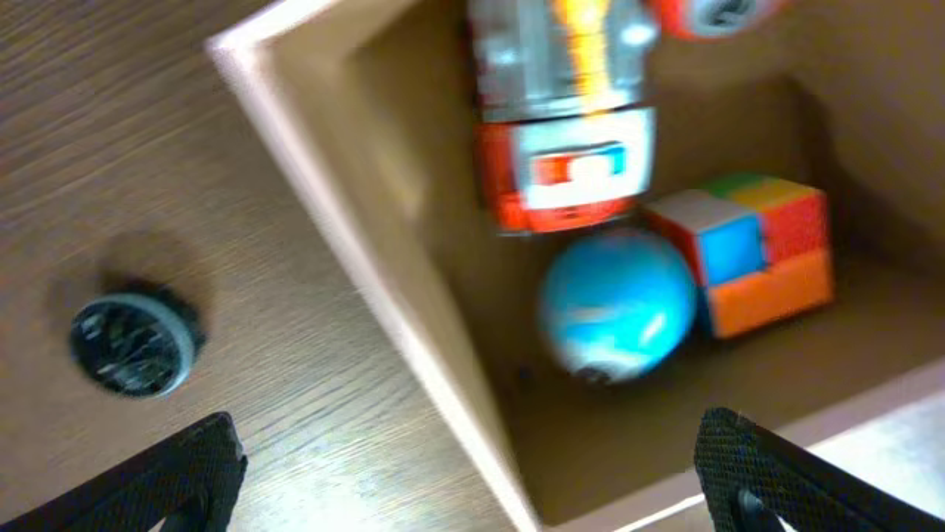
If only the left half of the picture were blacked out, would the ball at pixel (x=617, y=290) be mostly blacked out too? no
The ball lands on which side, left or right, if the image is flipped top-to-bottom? right
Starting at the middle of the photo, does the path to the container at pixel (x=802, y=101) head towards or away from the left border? away from
